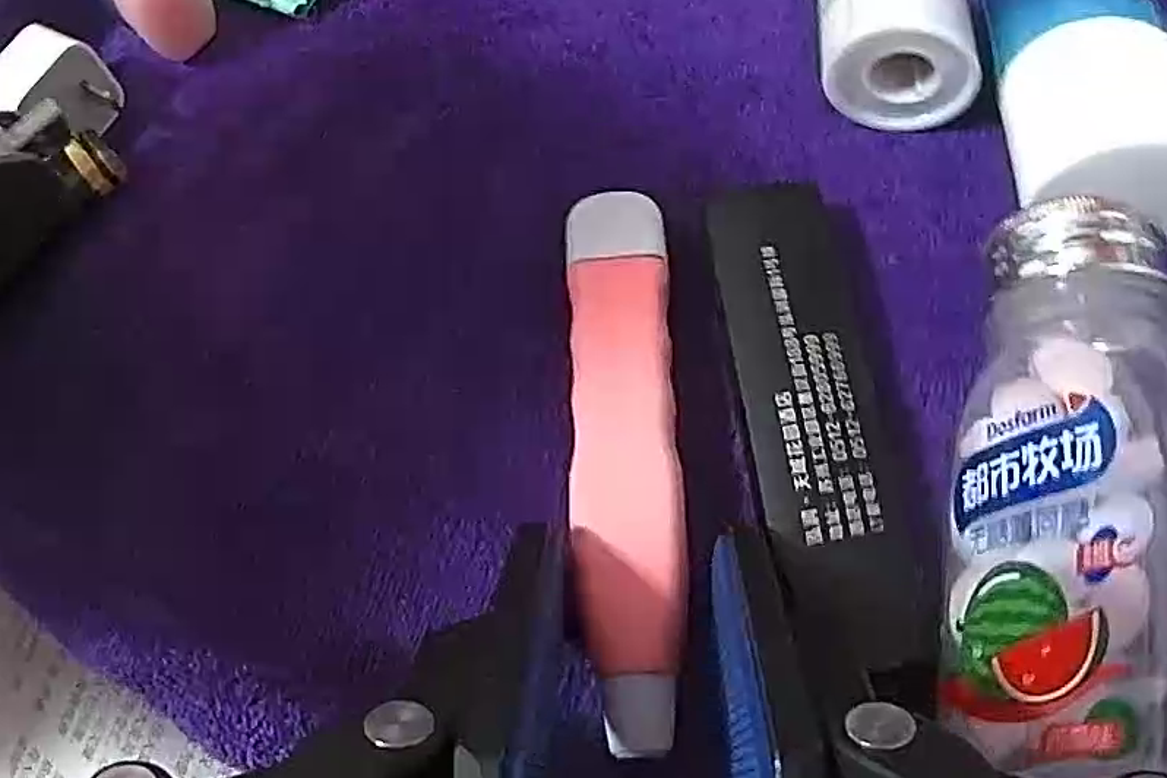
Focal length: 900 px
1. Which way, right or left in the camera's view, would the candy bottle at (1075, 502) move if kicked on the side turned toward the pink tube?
right
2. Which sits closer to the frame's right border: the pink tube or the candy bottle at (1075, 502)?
the candy bottle
